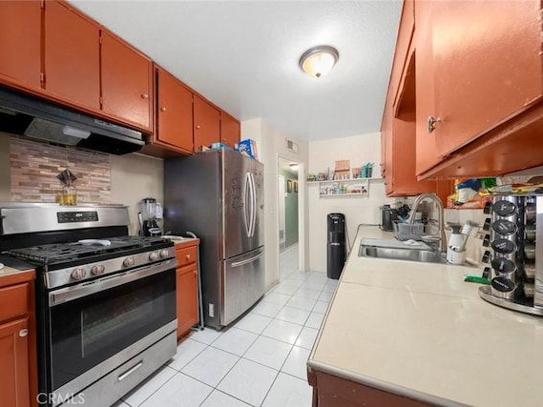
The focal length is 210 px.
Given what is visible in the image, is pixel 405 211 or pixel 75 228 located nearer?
pixel 75 228

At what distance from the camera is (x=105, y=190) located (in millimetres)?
1725

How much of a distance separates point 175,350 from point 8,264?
1143mm

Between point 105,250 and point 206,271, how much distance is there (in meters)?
0.98

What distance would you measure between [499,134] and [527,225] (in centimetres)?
46

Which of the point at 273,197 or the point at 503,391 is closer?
the point at 503,391

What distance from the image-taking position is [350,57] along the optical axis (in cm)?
168

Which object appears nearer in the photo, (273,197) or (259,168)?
(259,168)

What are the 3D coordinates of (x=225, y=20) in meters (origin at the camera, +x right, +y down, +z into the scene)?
(-0.29, -1.12, 1.30)

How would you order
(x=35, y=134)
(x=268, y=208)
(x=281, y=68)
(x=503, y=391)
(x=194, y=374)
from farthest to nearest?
(x=268, y=208)
(x=281, y=68)
(x=194, y=374)
(x=35, y=134)
(x=503, y=391)

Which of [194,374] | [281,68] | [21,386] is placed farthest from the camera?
[281,68]

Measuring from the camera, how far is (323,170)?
3879 millimetres

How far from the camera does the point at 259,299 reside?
8.56 feet

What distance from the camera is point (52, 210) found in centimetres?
135

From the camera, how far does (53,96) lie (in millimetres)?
1106

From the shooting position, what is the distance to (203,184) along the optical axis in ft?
6.63

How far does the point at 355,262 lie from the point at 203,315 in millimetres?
1567

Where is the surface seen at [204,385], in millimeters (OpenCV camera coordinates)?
(-443, 1190, 1375)

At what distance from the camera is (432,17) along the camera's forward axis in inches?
29.4

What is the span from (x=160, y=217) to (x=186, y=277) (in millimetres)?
712

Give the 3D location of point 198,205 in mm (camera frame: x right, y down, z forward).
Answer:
(-717, 19, 2051)

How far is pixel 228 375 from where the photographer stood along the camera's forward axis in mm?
1469

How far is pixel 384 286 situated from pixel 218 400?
1.21m
